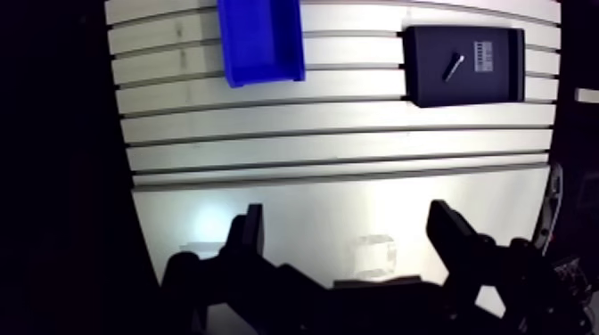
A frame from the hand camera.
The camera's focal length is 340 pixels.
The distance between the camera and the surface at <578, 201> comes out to 153cm.
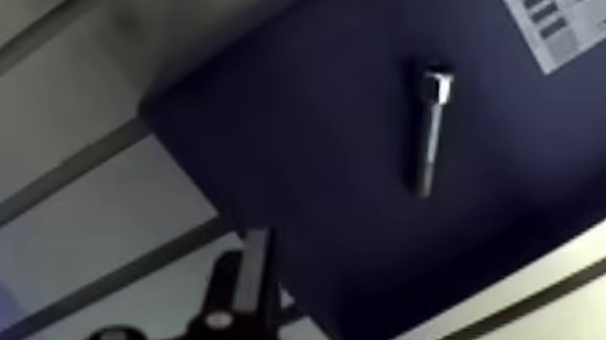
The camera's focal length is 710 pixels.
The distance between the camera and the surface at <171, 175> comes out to 26cm.
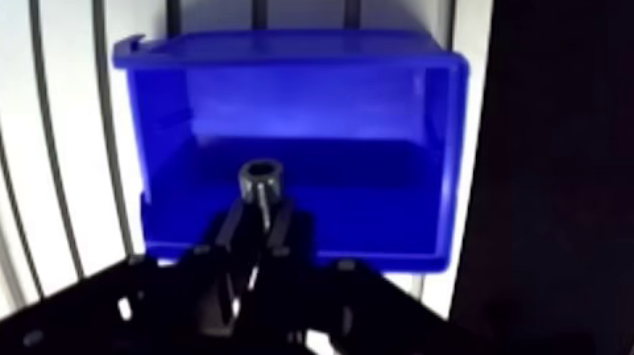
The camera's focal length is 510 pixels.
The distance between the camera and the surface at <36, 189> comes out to 33cm.
